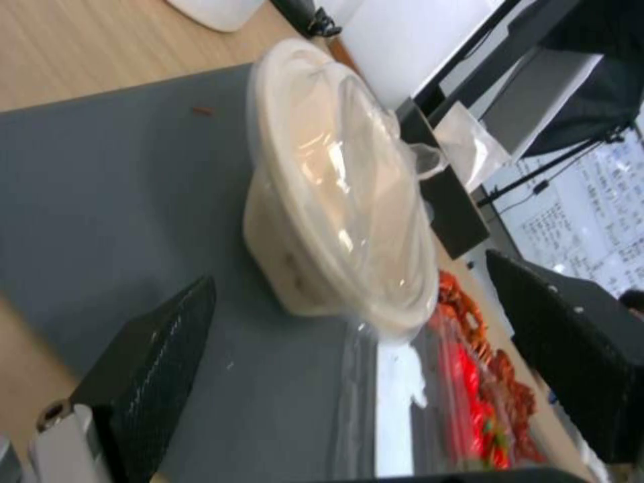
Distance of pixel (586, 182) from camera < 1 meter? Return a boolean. false
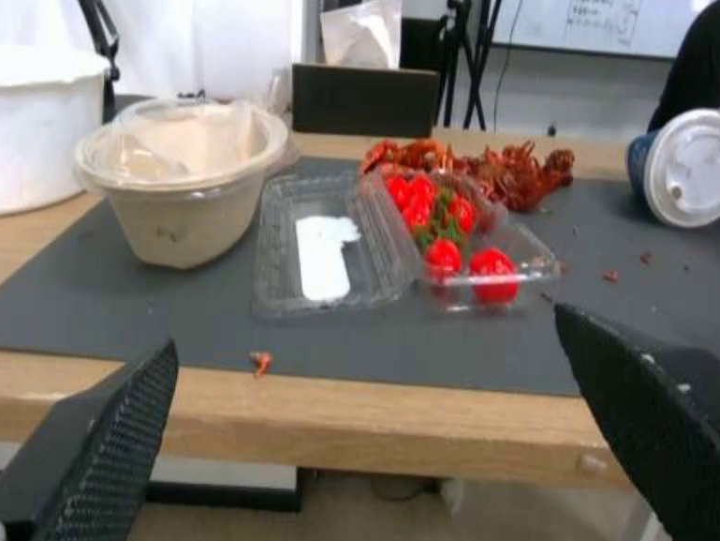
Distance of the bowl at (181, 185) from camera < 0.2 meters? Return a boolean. false
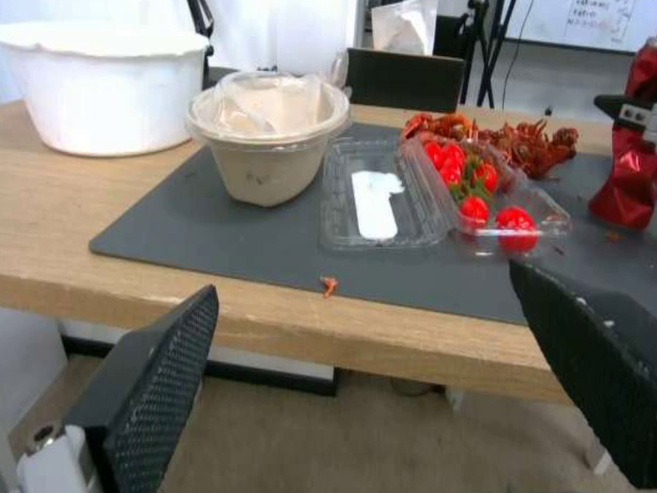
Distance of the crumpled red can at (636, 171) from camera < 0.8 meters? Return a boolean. true
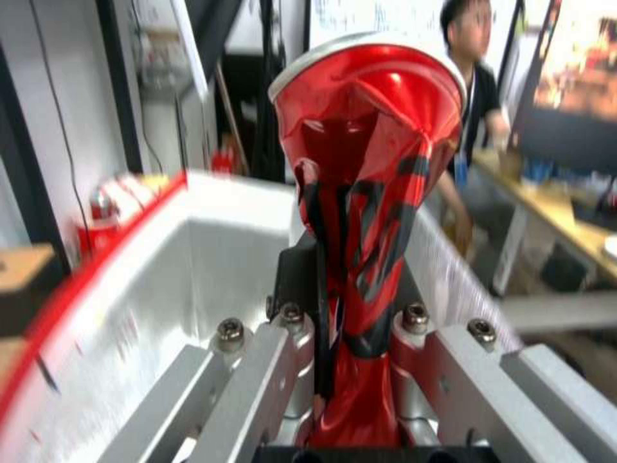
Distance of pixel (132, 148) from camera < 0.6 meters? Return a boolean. false
